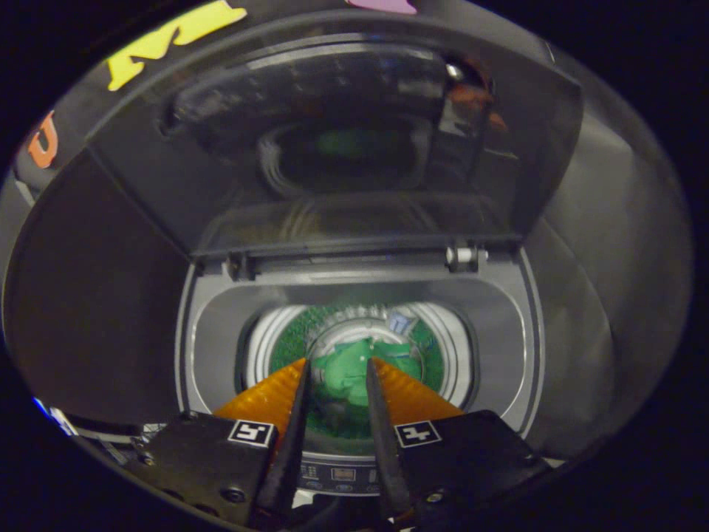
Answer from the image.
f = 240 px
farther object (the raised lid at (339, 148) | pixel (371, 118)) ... raised lid at (339, 148)
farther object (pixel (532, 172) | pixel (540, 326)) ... pixel (540, 326)
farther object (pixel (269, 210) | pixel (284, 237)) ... pixel (284, 237)
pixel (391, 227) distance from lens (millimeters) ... 199
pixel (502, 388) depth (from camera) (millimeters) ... 156
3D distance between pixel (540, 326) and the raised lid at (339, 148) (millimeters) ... 231
